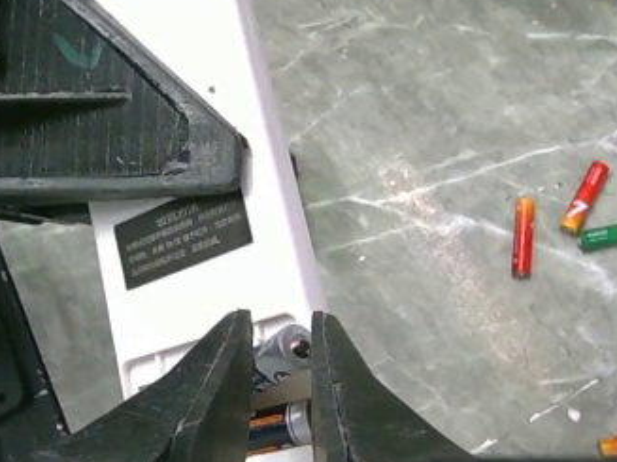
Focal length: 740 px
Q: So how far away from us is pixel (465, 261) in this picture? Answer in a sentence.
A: I'd say 0.42 m.
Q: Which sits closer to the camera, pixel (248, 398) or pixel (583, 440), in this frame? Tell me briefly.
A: Closer: pixel (248, 398)
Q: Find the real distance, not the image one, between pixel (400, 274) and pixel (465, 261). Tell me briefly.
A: Somewhere around 0.04 m.
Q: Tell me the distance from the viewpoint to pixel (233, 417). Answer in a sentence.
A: The depth is 0.13 m.
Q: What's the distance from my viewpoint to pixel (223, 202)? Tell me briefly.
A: Roughly 0.17 m from the viewpoint.
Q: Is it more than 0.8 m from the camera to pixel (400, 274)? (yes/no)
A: No
